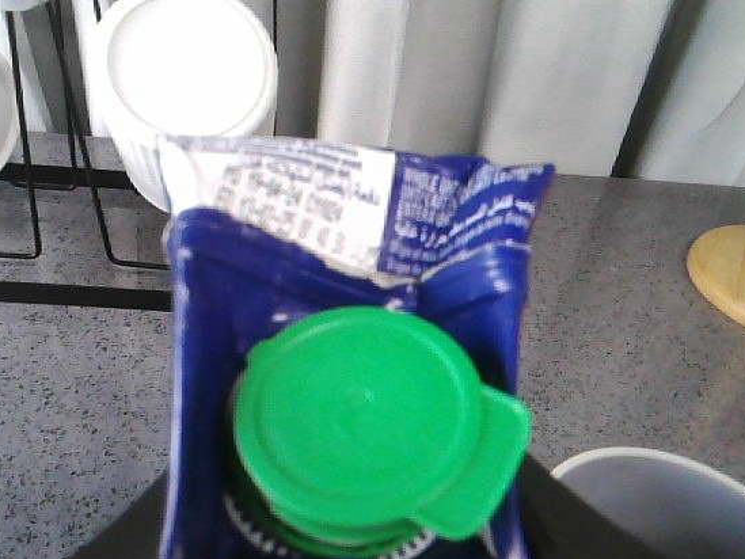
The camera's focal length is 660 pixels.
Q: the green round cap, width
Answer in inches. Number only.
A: 1.4
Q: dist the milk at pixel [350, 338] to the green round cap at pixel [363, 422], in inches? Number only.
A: 0.4
